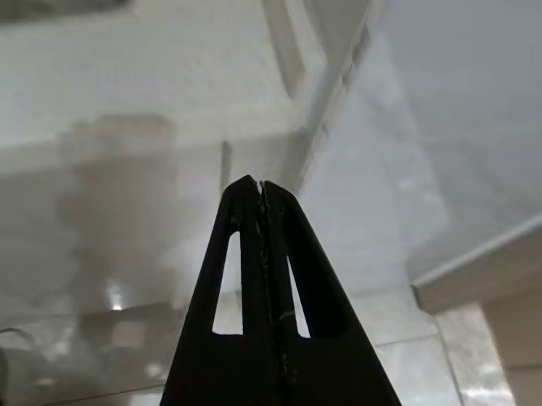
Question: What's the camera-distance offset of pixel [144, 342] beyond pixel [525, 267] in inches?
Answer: 8.9 inches

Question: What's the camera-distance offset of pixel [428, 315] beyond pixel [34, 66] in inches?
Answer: 33.4 inches

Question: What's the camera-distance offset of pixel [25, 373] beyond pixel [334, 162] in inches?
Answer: 22.7 inches

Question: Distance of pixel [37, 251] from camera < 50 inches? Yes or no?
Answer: yes

